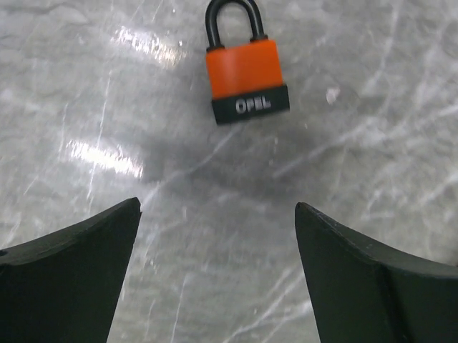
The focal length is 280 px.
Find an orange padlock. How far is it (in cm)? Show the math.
Pixel: (246, 71)
Edge pixels: (206, 64), (276, 54)
Apparent size = √((276 − 206)² + (64 − 54)²) = 71 px
True size ≈ 4.1 cm
Distance from the camera = focal length × true size ÷ apparent size = 280 × 4.1 ÷ 71 = 16.2 cm
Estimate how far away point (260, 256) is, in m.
0.226
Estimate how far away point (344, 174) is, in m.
0.209
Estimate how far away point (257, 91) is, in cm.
16.1
